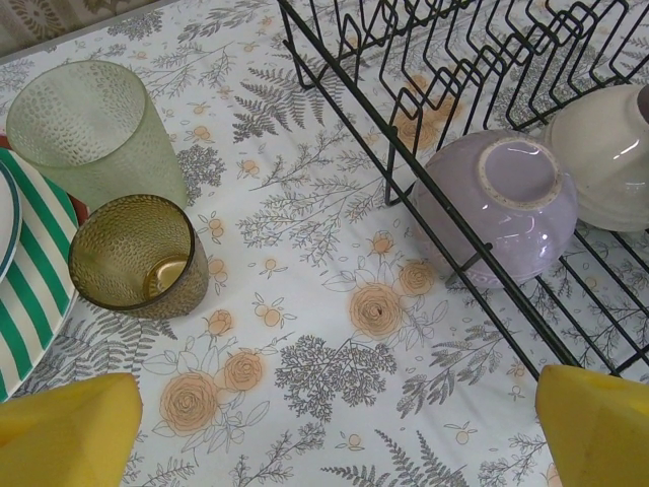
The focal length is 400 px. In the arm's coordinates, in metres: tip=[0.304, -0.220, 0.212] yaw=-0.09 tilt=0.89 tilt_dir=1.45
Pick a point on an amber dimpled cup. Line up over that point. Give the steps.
Amber dimpled cup: pixel (136, 261)
Where the gripper would land: (326, 413)
Offset right in the image ≈ -0.138 m
Offset up in the image ≈ 0.103 m
Image right, in the arm's axes = (cos(yaw), sin(yaw)) = (cos(-0.09), sin(-0.09)) = (0.996, -0.090)
Image up, in the arm's axes = (-sin(yaw), cos(yaw)) = (0.090, 0.996)
Move = offset right × image right + offset up × image up = -0.138 × (0.996, -0.090) + 0.103 × (0.090, 0.996) = (-0.128, 0.115) m
New position = tip + move = (0.304, -0.220) + (-0.128, 0.115) = (0.176, -0.105) m
Length of the move = √((-0.128)² + 0.115²) = 0.172 m
Lined up already (within 0.02 m)? 0.172 ≥ 0.02, so no
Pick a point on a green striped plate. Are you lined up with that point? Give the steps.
Green striped plate: pixel (37, 288)
Where the gripper would land: (326, 413)
Offset right in the image ≈ -0.207 m
Offset up in the image ≈ 0.084 m
Image right, in the arm's axes = (cos(yaw), sin(yaw)) = (cos(-0.09), sin(-0.09)) = (0.996, -0.090)
Image up, in the arm's axes = (-sin(yaw), cos(yaw)) = (0.090, 0.996)
Move = offset right × image right + offset up × image up = -0.207 × (0.996, -0.090) + 0.084 × (0.090, 0.996) = (-0.199, 0.102) m
New position = tip + move = (0.304, -0.220) + (-0.199, 0.102) = (0.105, -0.118) m
Length of the move = √((-0.199)² + 0.102²) = 0.224 m
Lined up (within 0.02 m)? 0.224 ≥ 0.02, so no
